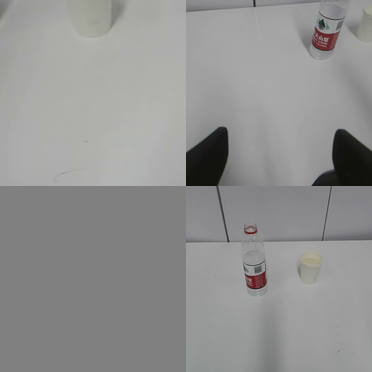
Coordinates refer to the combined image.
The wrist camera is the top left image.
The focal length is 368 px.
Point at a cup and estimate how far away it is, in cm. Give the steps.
Position in the image: (88, 3)
Opposite edges: (67, 6), (111, 6)
Apparent span = 111 - 67 = 44 px
True span ≈ 5.9 cm
Distance = focal length · true span / apparent span = 368 · 5.9 / 44 = 49.3 cm
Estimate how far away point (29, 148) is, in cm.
41.1
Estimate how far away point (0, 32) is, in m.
0.53
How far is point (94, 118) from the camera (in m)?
0.44
